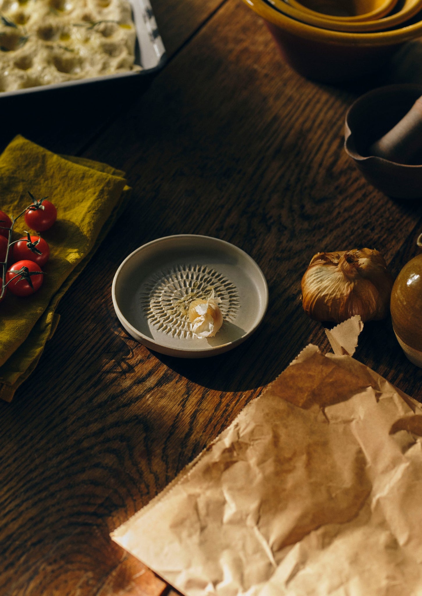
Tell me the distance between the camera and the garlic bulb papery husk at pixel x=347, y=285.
51.6 cm
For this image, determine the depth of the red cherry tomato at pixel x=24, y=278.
50.4 cm
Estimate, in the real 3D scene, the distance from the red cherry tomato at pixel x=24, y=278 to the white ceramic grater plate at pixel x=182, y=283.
12.0 cm
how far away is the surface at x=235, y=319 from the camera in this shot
52.7 cm
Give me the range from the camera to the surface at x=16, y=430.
48.2 cm
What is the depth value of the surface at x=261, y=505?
43.7 cm
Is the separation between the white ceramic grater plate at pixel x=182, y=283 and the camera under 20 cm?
No
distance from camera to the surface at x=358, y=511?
43.9 cm
